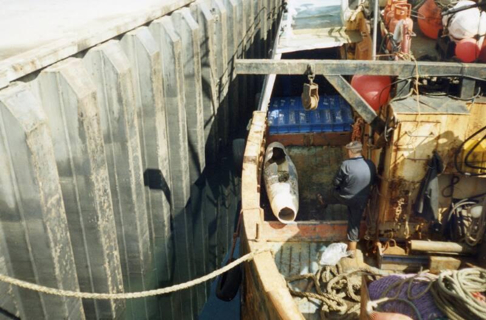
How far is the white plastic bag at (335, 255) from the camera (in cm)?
546.5
